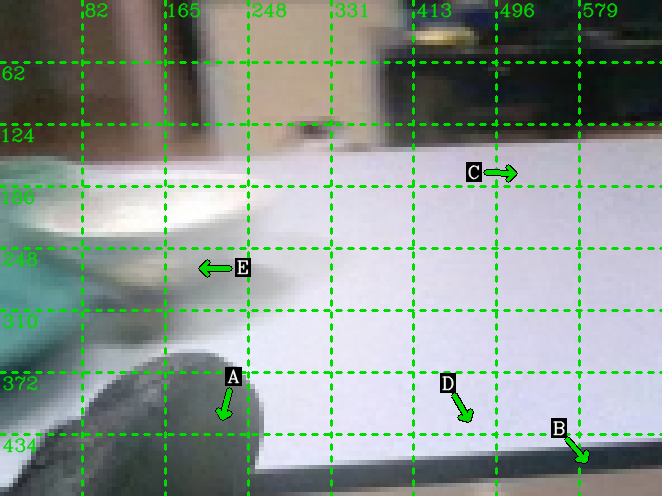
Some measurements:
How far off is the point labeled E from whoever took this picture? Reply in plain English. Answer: Maybe 21.4 in.
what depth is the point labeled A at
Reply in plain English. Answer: Maybe 3.7 in.
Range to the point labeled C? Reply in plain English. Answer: Around 33.1 in.
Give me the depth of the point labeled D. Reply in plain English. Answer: Around 15.7 in.
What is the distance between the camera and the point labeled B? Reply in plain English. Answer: Close to 14.5 in.
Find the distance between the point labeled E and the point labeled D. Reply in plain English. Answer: 8.3 in
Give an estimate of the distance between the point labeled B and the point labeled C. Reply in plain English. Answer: The distance is about 19.9 in.
